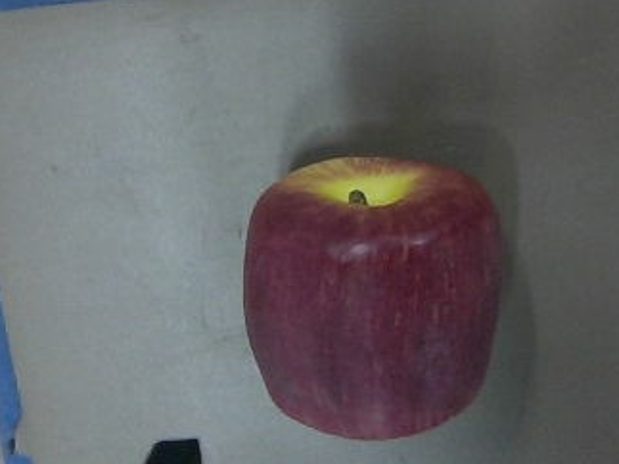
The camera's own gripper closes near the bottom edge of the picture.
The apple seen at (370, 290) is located 7.1 cm from the end effector's fingertips.
